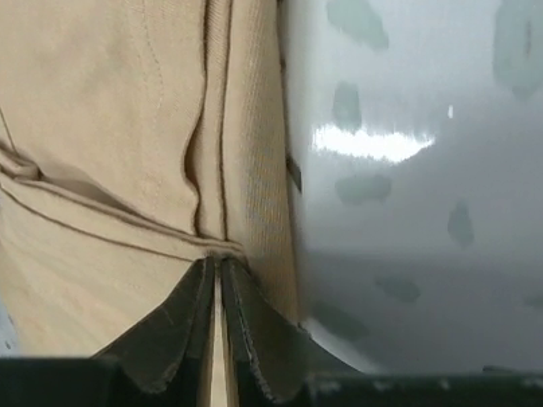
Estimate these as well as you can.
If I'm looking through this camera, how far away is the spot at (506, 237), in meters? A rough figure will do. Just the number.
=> 0.10
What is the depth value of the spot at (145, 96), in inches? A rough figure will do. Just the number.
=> 6
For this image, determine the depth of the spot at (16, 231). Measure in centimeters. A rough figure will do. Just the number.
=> 27
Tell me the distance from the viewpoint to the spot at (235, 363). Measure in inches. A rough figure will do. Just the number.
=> 3
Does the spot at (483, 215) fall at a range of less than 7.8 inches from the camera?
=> Yes.
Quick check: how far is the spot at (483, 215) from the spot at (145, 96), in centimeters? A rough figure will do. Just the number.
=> 9
